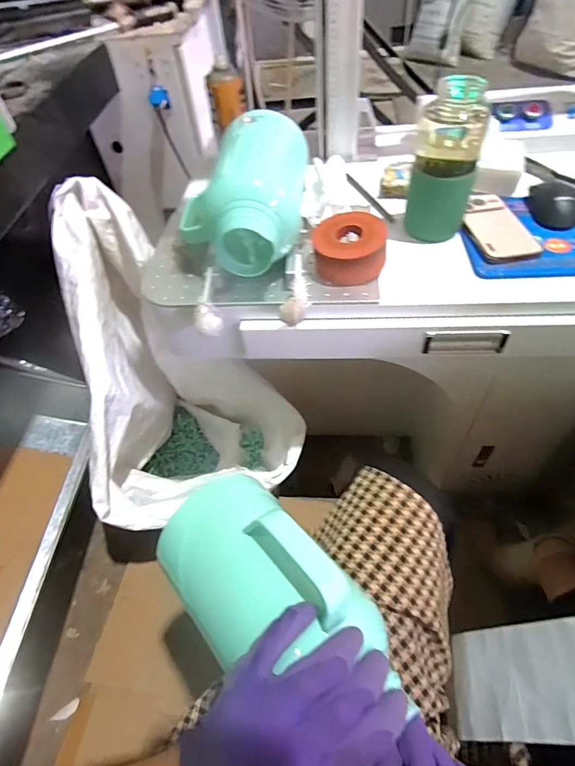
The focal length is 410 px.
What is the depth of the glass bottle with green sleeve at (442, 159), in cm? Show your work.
Edge pixels: (464, 75), (425, 242)
Actual span parallel to the image plane: about 23.5 cm
Apparent span = sqrt((464 - 425)^2 + (242 - 75)^2) = 171 px
Distance = focal length * actual span / apparent span = 410 * 23.5 / 171 = 56.3 cm
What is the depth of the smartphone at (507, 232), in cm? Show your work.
Edge pixels: (472, 195), (527, 258)
Actual span parallel to the image plane: about 12.5 cm
Apparent span = sqrt((527 - 472)^2 + (258 - 195)^2) = 84 px
Distance = focal length * actual span / apparent span = 410 * 12.5 / 84 = 61.0 cm
